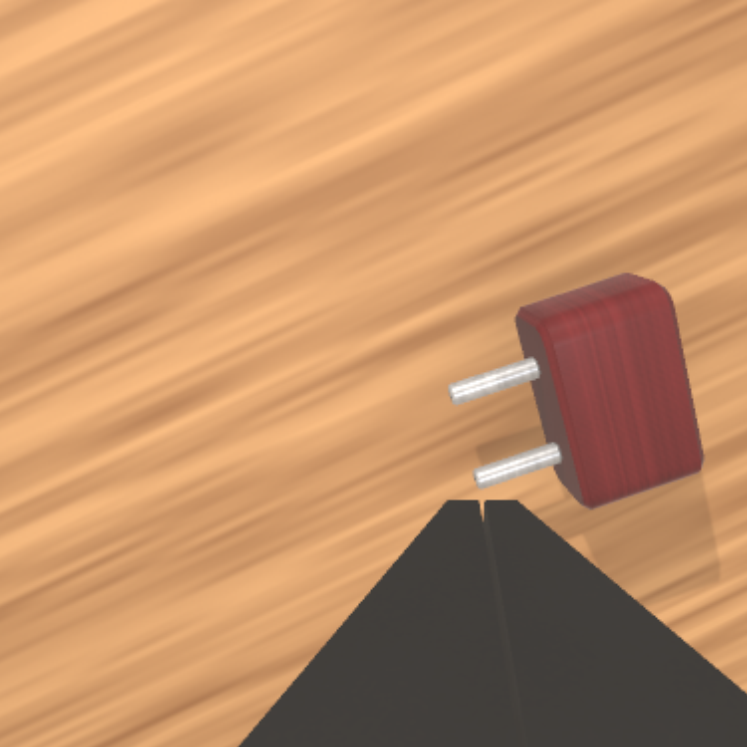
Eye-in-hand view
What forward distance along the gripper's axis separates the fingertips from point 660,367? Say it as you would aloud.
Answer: four centimetres
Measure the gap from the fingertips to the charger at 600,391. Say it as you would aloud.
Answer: five centimetres
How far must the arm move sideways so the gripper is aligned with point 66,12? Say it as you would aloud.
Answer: left: seven centimetres
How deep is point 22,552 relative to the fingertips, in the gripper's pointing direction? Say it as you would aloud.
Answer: four centimetres
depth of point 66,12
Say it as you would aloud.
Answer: fourteen centimetres
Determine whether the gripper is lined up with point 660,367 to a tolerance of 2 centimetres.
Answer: no
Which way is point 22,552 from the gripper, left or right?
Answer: left
